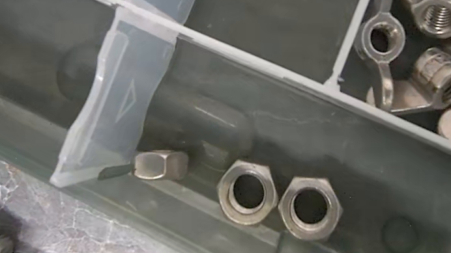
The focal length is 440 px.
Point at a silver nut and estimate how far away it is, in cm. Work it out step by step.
Location: (310, 208)
Opposite edges: (296, 236), (326, 179)
Span in pixels = sqrt((326 - 296)**2 + (236 - 179)**2) = 64 px
True span ~ 2.4 cm
Depth = focal length * true span / span in pixels = 440 * 2.4 / 64 = 16.5 cm
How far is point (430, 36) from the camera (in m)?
0.179
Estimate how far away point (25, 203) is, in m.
0.206
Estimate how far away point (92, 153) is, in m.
0.160
